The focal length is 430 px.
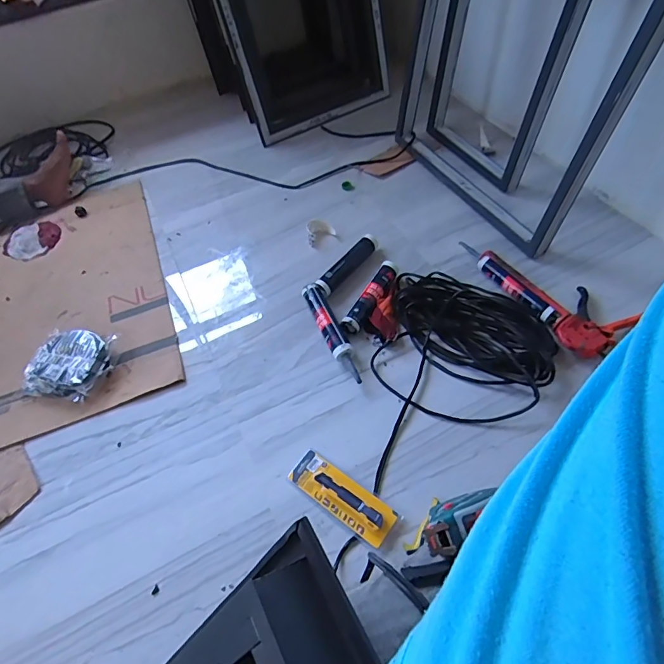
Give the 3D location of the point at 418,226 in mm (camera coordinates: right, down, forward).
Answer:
(243, -297, 1216)

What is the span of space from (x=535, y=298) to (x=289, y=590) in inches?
34.26

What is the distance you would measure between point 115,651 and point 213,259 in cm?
88.9

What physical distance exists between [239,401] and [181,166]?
916 mm

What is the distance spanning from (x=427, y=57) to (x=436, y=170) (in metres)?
0.42

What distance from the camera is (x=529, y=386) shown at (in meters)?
0.88

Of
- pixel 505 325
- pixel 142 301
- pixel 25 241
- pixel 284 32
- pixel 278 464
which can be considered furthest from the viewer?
pixel 284 32

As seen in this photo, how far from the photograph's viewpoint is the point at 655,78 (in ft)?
2.88

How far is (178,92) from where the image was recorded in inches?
65.73

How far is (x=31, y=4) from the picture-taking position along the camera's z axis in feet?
4.73

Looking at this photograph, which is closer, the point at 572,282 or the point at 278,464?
the point at 278,464

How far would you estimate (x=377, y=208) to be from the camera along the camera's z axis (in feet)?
4.15

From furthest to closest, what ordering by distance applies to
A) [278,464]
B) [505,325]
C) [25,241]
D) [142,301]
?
1. [25,241]
2. [142,301]
3. [505,325]
4. [278,464]

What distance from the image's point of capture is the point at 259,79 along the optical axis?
1.42 meters

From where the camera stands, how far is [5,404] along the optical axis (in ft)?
3.22

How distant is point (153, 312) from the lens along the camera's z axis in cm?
110.5

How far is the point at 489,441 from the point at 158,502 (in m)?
0.66

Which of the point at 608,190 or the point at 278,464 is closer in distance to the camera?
the point at 278,464

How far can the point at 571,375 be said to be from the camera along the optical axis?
2.943 feet

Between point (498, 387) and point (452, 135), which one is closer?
point (498, 387)

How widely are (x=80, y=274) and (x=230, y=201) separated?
471 millimetres

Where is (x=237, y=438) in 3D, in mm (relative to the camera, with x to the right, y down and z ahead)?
(-196, 221, 893)

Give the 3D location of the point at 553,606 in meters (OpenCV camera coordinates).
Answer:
(0.050, 0.062, 0.098)
